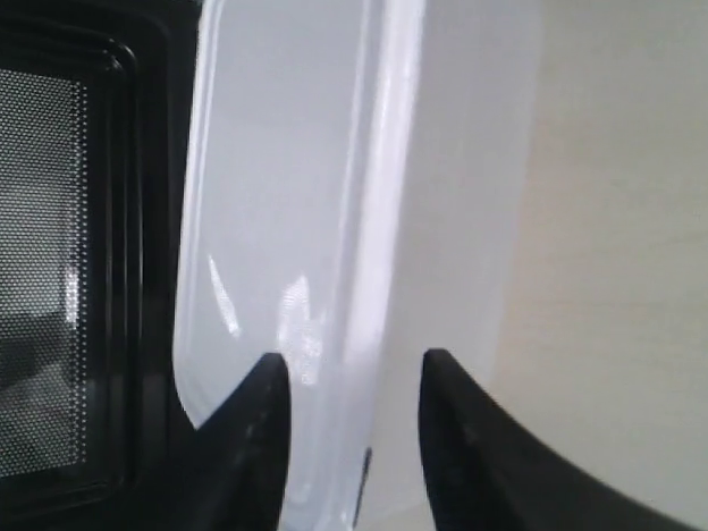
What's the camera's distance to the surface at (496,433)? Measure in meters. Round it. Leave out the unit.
0.08
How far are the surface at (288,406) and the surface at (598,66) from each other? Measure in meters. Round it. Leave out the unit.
0.13
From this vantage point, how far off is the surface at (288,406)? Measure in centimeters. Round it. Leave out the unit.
11
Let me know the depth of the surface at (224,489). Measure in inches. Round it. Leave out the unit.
3
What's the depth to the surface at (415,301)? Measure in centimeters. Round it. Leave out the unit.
22
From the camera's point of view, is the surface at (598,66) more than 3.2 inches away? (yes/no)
Yes
